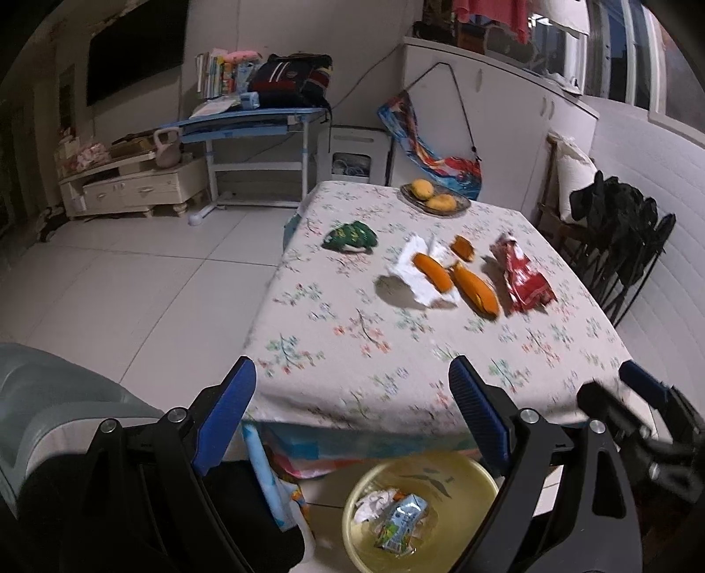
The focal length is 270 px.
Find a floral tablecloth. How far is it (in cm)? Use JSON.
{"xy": [352, 353], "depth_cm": 23.1}
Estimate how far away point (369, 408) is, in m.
0.199
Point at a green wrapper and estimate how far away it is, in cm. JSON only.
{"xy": [350, 236], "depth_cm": 35.3}
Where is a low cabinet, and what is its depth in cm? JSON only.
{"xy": [132, 184], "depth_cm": 121.6}
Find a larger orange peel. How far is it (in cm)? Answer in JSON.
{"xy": [478, 293], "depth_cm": 28.9}
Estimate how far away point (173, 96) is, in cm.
120.0
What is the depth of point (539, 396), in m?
0.198
